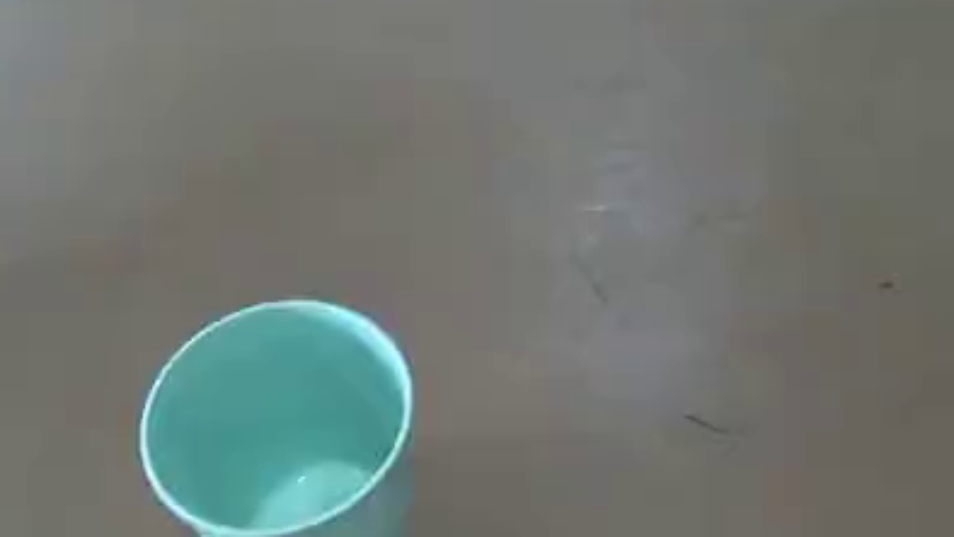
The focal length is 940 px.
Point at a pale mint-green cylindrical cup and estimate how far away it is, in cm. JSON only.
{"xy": [277, 422], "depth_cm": 31.6}
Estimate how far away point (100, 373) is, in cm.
37.6
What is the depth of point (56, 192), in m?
0.447
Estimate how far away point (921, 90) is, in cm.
43.4
